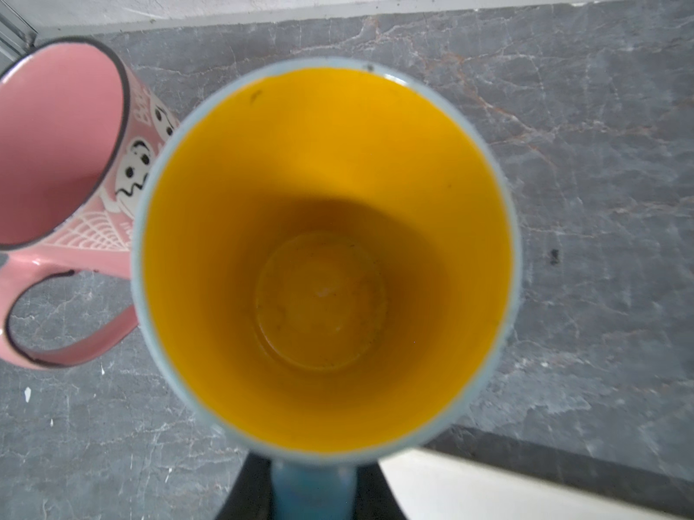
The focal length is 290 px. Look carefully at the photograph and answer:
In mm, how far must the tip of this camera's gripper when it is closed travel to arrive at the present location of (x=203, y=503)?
149

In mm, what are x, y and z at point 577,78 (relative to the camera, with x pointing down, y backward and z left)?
(-112, -212, -150)

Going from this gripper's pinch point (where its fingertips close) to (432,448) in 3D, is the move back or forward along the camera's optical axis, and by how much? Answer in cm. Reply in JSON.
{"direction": "forward", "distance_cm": 7.8}

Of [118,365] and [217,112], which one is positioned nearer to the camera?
[217,112]

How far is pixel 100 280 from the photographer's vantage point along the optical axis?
0.219 metres

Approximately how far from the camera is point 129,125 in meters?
0.100

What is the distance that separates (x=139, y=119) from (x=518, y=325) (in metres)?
0.213

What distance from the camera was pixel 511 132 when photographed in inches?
8.21

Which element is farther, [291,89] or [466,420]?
[466,420]

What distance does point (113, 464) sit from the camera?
0.186 m

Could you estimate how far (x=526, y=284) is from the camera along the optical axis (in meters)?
0.187

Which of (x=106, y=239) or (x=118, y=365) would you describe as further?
(x=118, y=365)

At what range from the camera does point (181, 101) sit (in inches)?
9.73

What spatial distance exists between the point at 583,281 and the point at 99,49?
10.34 inches

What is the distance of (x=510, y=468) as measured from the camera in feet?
0.547

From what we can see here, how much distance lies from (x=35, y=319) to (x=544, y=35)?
0.443 meters

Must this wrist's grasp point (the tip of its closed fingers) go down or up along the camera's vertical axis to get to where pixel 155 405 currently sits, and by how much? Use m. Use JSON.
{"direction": "down", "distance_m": 0.046}

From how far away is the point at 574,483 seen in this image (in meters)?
0.163

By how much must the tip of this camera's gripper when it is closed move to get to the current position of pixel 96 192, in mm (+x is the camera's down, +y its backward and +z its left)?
(-73, 0, 76)

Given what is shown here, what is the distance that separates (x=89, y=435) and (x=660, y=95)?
1.426 feet

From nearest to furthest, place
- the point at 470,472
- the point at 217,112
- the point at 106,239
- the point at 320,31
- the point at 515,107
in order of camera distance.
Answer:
the point at 217,112
the point at 106,239
the point at 470,472
the point at 515,107
the point at 320,31

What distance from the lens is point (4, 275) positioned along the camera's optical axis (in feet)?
0.325

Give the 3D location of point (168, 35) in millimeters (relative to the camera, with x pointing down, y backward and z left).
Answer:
(-206, -267, 175)

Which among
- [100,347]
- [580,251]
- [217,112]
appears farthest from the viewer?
[580,251]

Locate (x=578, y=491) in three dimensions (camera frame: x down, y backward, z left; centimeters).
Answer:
(10.9, -16.1, -11.5)

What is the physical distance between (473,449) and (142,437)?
213 mm

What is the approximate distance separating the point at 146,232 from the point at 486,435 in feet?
0.625
